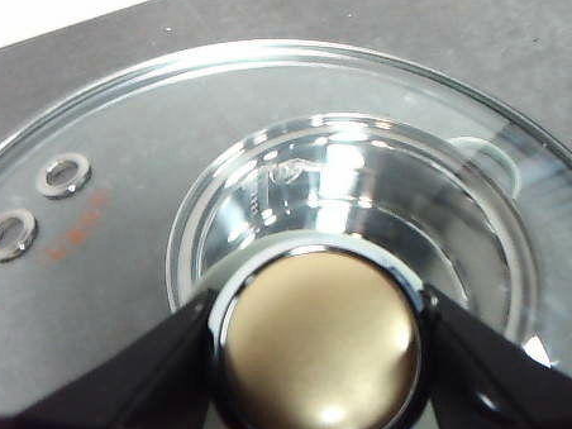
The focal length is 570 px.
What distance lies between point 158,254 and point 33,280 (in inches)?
3.88

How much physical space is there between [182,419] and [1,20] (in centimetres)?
65.1

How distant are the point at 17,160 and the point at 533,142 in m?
0.170

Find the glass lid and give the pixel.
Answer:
[284,176]

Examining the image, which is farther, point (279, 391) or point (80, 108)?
point (80, 108)

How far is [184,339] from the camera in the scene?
0.344 ft

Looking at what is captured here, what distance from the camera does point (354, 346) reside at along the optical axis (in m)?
0.104

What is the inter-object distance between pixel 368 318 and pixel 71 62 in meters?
0.626

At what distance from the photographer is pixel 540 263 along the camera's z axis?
0.203 metres

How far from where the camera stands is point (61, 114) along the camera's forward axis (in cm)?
19.1

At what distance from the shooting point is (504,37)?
2.232 feet

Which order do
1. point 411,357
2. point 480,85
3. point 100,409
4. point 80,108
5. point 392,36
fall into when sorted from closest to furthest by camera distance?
point 100,409 → point 411,357 → point 80,108 → point 480,85 → point 392,36

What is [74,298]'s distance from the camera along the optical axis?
46.6 cm

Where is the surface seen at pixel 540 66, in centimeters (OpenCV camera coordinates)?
(29.8, -17.3, 65.3)

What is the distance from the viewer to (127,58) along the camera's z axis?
652 mm

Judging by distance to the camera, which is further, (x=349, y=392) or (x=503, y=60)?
(x=503, y=60)

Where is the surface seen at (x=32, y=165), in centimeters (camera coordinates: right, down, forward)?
(-8.2, -1.6, 19.0)

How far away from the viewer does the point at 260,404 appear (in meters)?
0.100
